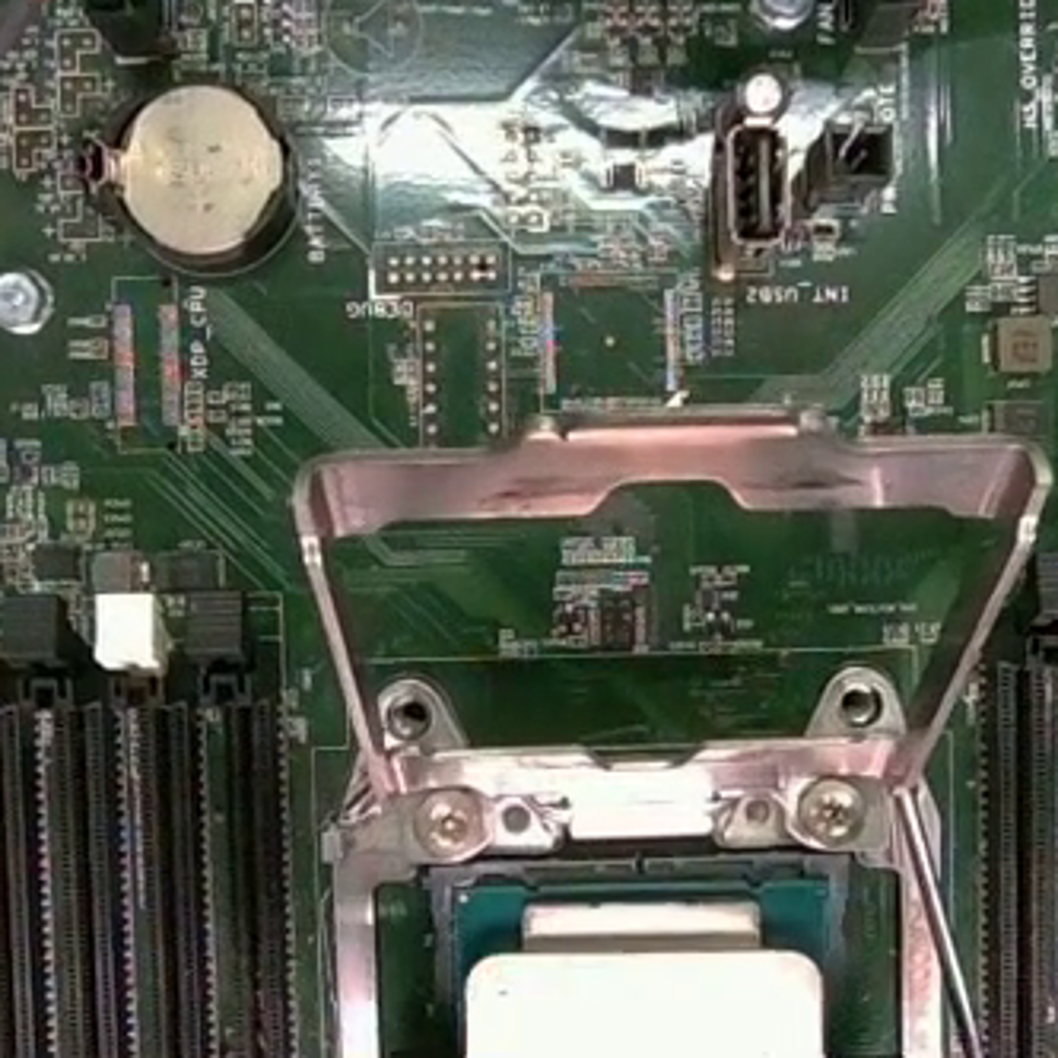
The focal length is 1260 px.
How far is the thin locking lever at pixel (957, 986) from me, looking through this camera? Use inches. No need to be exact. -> Roughly 6 in.
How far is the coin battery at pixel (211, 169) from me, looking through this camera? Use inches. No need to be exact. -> Roughly 6 in.
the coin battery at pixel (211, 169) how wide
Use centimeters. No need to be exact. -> The coin battery at pixel (211, 169): about 2 cm.
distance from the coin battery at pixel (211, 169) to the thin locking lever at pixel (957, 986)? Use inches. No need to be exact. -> About 5 in.
